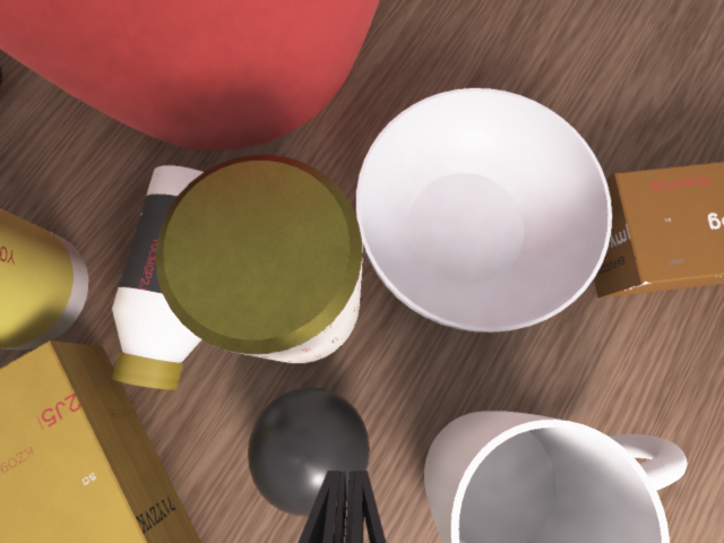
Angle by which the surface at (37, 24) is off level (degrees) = 85
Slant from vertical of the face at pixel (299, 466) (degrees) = 82
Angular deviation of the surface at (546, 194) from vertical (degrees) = 53
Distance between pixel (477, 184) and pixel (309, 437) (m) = 0.171
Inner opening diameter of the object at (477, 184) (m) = 0.124
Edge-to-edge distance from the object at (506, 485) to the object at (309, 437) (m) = 0.029
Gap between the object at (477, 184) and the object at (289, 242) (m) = 0.008
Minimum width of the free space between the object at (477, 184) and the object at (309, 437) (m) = 0.054
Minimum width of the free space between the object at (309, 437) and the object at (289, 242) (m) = 0.013
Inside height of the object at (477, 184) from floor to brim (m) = 0.039
